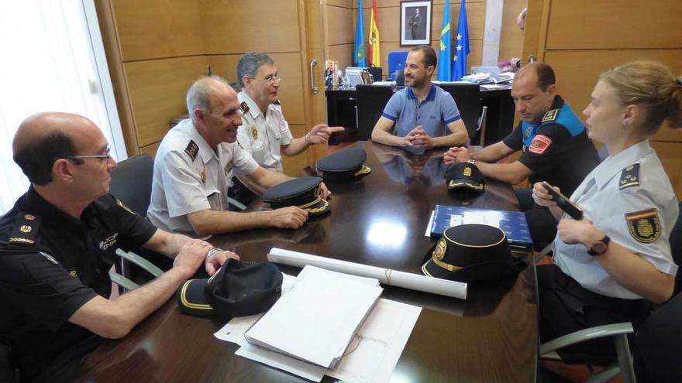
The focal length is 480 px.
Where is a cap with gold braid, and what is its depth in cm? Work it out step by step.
Pixel: (472, 254)
Edge pixels: (428, 258), (521, 261)
Size in pixels = sqrt((521 - 428)^2 + (261 - 258)^2) = 93 px
Physical size ≈ 25.4 cm
Distance from the camera = focal length * physical size / size in pixels = 480 * 25.4 / 93 = 131.1 cm
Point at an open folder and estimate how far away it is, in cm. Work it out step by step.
Pixel: (317, 316)
Edge pixels: (258, 345), (377, 285)
Size in pixels = sqrt((377 - 258)^2 + (345 - 285)^2) = 133 px
Physical size ≈ 32.2 cm
Distance from the camera = focal length * physical size / size in pixels = 480 * 32.2 / 133 = 116.2 cm
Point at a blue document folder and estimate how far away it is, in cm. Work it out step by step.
Pixel: (485, 217)
Edge pixels: (433, 214), (529, 230)
Size in pixels = sqrt((529 - 433)^2 + (230 - 214)^2) = 97 px
Physical size ≈ 33.4 cm
Distance from the camera = focal length * physical size / size in pixels = 480 * 33.4 / 97 = 165.3 cm
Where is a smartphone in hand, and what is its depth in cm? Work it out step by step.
Pixel: (564, 203)
Edge pixels: (542, 182), (582, 218)
Size in pixels = sqrt((582 - 542)^2 + (218 - 182)^2) = 54 px
Physical size ≈ 15.8 cm
Distance from the camera = focal length * physical size / size in pixels = 480 * 15.8 / 54 = 140.4 cm
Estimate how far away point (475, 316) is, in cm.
119.7
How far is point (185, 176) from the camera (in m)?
1.93
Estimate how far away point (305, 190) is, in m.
1.79
